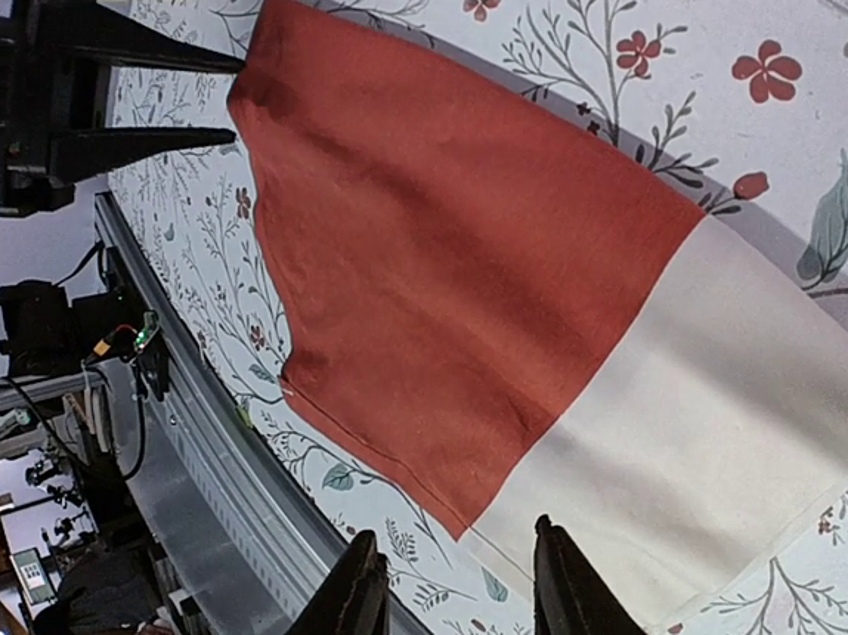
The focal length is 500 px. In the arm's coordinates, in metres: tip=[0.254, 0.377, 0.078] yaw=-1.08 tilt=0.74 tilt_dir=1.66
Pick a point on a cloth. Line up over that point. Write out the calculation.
Cloth: pixel (534, 335)
Going straight down, the gripper lands at: (597, 436)
Error right in the picture ≈ -0.022 m
Error up in the picture ≈ 0.030 m
Picture right, in the arm's axes = (cos(yaw), sin(yaw)) = (cos(-1.08), sin(-1.08)) = (0.471, -0.882)
Picture up, in the arm's axes = (-sin(yaw), cos(yaw)) = (0.882, 0.471)
Move = error right * picture right + error up * picture up = -0.022 * (0.471, -0.882) + 0.030 * (0.882, 0.471) = (0.016, 0.034) m
Goal = tip + move = (0.254, 0.377) + (0.016, 0.034) = (0.270, 0.411) m
Length of the move = sqrt(0.016^2 + 0.034^2) = 0.038 m
Lined up to begin with (within 0.02 m)? 0.038 >= 0.02, so no
